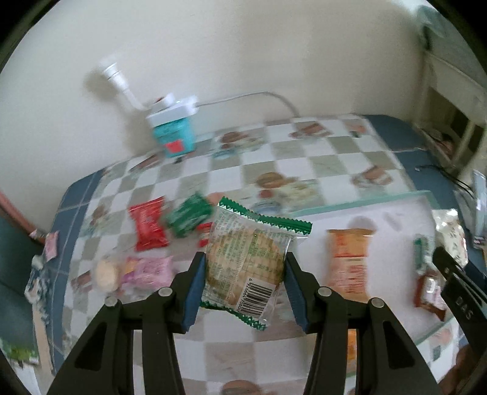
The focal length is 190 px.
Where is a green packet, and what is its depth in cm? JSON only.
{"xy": [247, 246], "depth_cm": 11.4}
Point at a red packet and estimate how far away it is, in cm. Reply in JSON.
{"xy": [151, 236], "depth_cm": 28.0}
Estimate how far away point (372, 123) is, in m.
0.388
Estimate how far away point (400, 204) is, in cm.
24.8
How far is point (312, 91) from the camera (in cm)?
38.0
